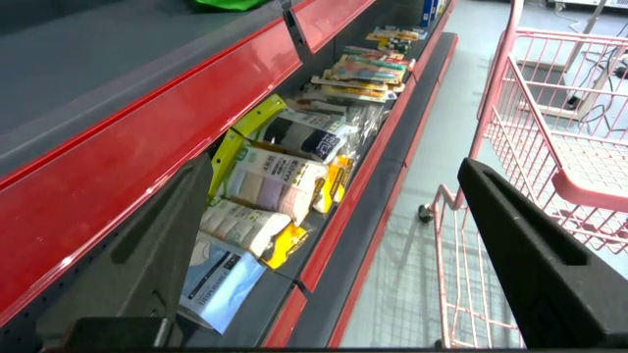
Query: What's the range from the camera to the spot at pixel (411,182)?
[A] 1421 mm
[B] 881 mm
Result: A
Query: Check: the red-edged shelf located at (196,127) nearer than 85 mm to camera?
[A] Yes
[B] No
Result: B
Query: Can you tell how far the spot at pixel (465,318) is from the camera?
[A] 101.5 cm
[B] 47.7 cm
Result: A
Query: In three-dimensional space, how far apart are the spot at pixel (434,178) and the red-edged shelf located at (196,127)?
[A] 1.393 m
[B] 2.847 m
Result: A
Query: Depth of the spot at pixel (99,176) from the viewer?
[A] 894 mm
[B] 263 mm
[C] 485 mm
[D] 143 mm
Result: D
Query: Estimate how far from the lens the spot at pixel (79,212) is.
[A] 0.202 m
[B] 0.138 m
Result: B
